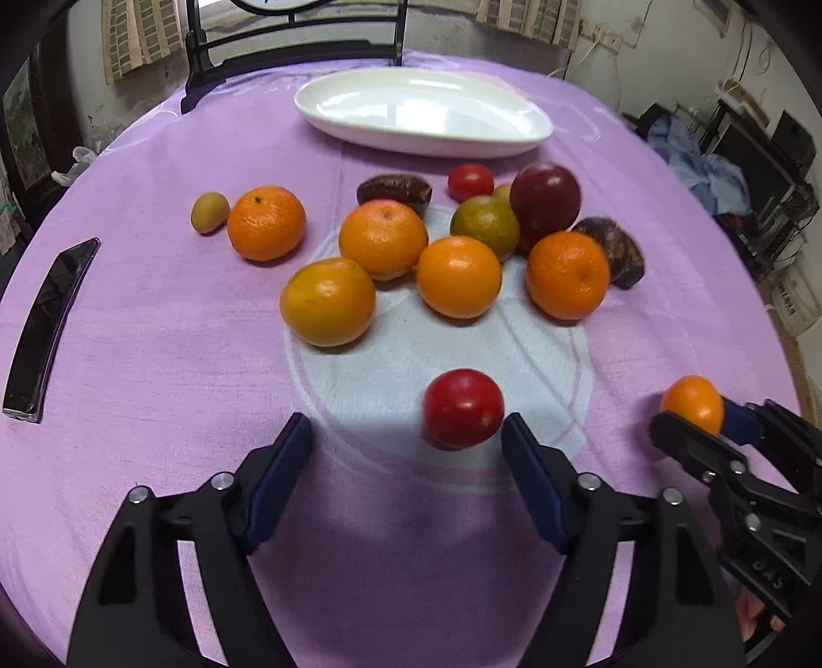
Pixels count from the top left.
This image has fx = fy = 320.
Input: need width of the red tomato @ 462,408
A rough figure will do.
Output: around 29 millimetres
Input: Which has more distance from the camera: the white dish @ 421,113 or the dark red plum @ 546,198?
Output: the white dish
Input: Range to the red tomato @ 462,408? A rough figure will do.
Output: around 102 millimetres
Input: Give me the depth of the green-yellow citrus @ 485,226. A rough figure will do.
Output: around 144 millimetres
